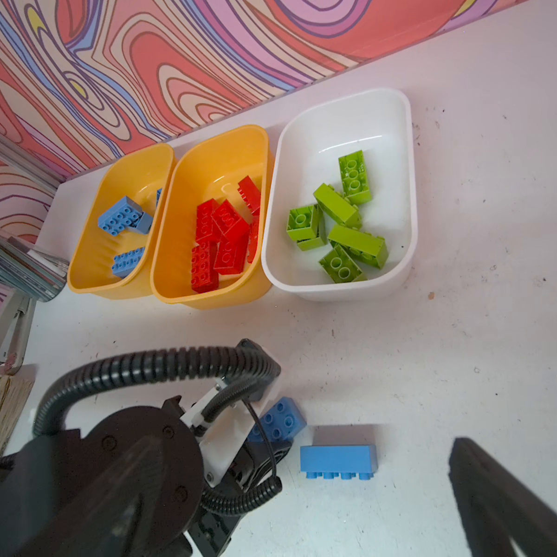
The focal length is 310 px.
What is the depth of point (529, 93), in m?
0.370
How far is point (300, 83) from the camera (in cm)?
57.0
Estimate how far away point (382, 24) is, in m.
0.487
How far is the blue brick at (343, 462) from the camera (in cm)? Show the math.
Real size ≈ 6.7 cm
Edges: (301, 463), (376, 462)
Size in the image = √((376 - 301)² + (463 - 462)²) = 75 px
Distance = focal length · real size / size in the image = 310 · 6.7 / 75 = 27.7 cm
